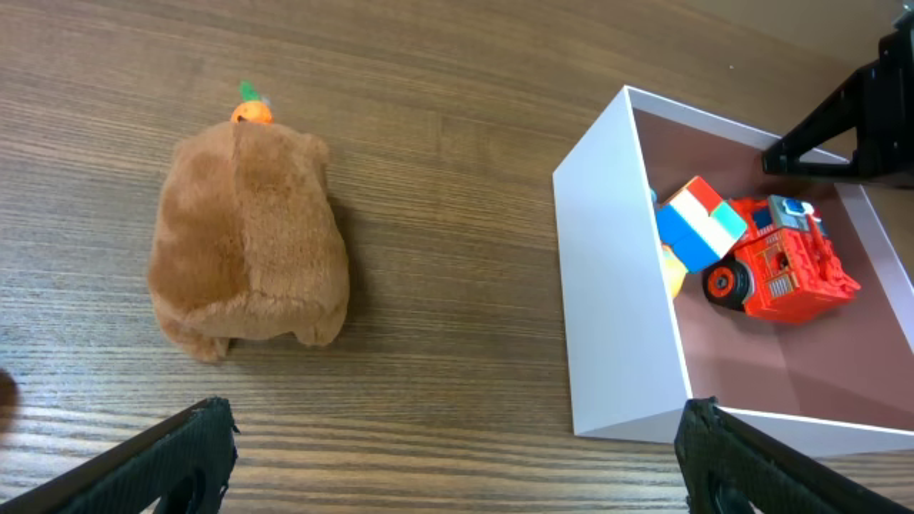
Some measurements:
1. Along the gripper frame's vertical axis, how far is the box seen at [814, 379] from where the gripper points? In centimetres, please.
13.7 down
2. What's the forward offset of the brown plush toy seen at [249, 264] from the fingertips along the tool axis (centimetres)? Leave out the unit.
8.3
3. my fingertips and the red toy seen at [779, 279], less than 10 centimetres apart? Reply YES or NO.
NO
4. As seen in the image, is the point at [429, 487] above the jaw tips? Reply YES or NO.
NO
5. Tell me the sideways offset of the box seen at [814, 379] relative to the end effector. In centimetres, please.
24.1 to the right
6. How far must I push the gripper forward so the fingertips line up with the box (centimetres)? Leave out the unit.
17.1
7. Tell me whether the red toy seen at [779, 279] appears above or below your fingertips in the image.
above
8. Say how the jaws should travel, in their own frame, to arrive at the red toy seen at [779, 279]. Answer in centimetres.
20.6 to the right, 6.9 down, 18.7 forward
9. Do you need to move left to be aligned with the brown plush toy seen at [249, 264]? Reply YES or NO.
YES
